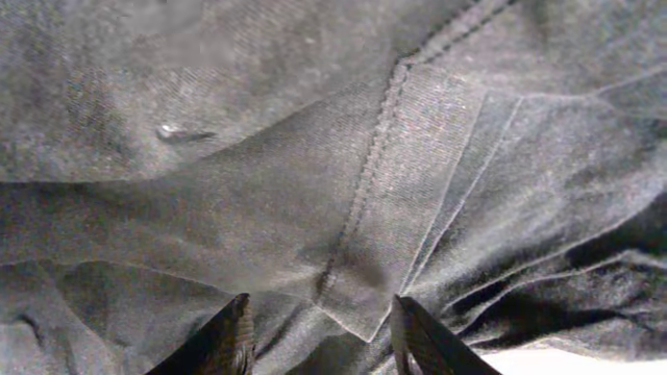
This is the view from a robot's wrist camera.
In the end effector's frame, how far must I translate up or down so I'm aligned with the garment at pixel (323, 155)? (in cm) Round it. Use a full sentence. The up/down offset of the garment at pixel (323, 155) from the tool axis, in the gripper frame, is 4 centimetres up.
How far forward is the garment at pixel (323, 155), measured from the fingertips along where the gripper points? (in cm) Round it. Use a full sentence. The gripper's remaining advance to be level with the garment at pixel (323, 155) is 2 centimetres.
